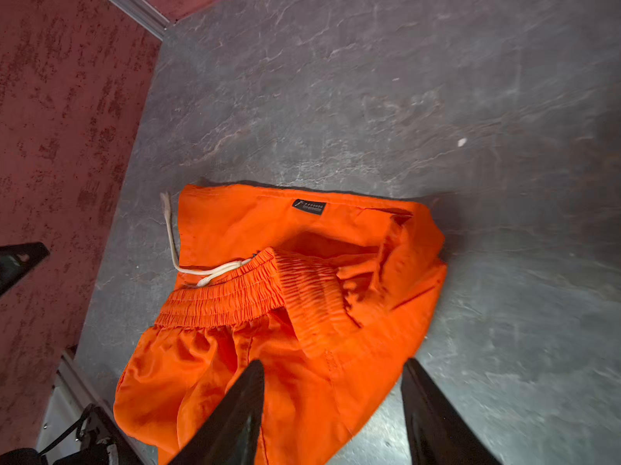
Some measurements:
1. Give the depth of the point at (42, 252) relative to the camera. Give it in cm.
The point at (42, 252) sits about 30.9 cm away.
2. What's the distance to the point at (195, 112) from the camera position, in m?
The camera is 0.479 m from the point at (195, 112).
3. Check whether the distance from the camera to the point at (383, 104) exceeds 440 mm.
no
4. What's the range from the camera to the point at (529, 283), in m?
About 0.179 m from the camera.
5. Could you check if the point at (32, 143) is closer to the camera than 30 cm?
no
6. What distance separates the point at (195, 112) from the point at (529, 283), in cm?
Approximately 52.4 cm.
